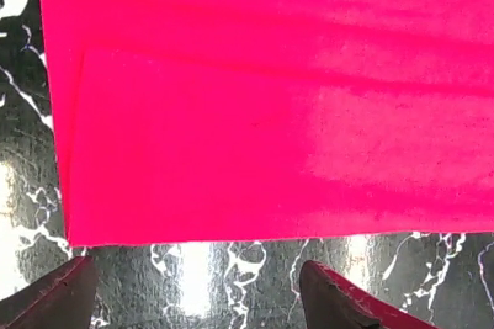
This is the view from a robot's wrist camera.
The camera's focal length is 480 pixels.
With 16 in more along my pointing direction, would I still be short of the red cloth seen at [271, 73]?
No.
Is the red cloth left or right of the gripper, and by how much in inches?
right by 1.7
